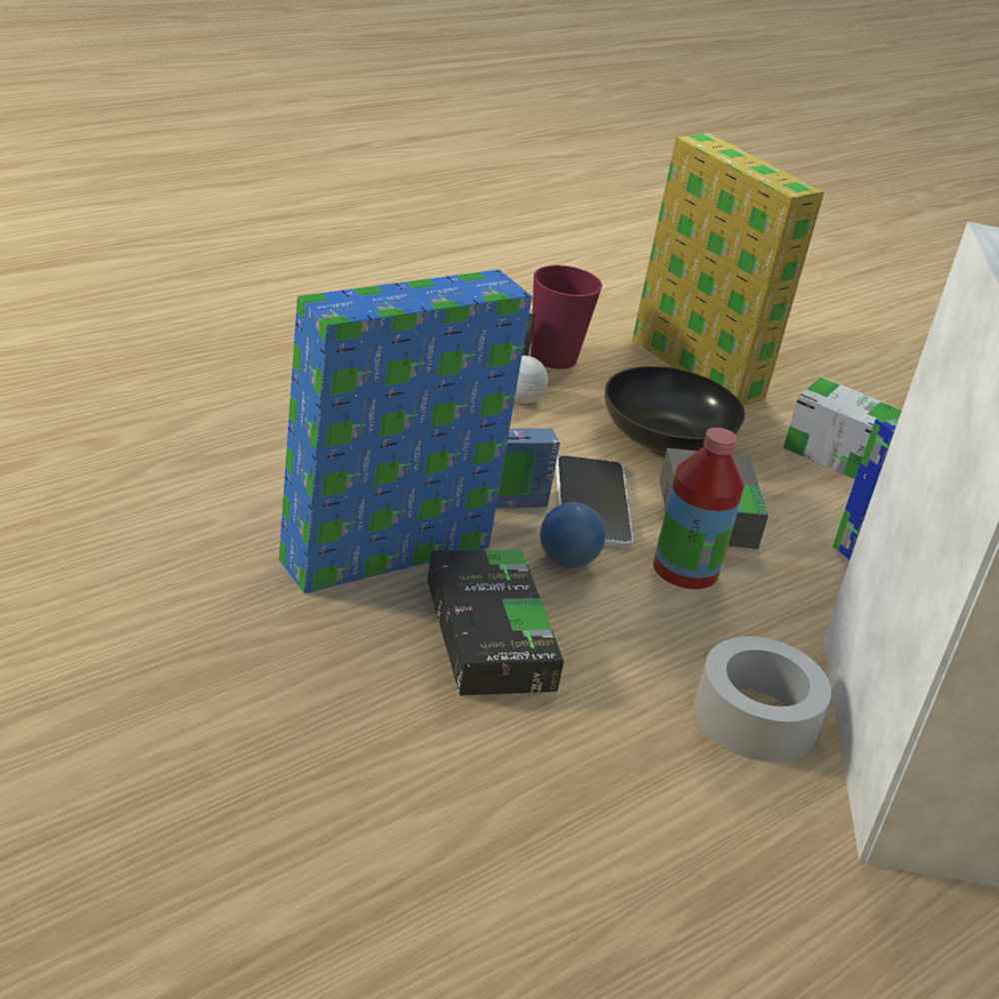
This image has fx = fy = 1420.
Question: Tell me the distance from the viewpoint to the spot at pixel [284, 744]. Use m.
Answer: 1.18 m

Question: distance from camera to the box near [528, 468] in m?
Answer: 1.49 m

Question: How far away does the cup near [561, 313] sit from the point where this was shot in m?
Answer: 1.74 m

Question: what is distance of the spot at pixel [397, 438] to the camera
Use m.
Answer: 1.30 m

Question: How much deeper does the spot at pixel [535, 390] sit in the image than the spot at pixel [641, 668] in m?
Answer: 0.35 m

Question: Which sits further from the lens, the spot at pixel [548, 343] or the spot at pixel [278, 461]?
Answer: The spot at pixel [548, 343]

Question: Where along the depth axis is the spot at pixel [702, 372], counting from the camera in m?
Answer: 1.80 m

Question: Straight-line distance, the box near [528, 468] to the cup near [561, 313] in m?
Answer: 0.32 m

